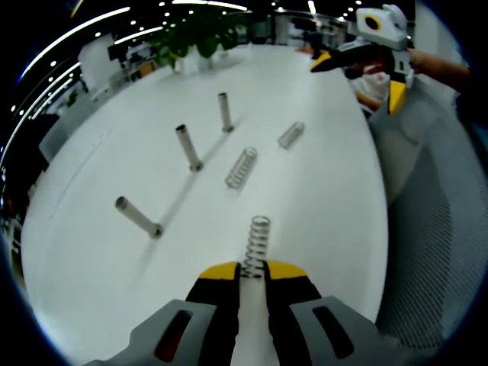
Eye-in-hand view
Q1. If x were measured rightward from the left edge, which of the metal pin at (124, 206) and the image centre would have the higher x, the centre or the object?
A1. The centre.

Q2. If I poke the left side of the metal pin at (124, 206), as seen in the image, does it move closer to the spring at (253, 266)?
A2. Yes.

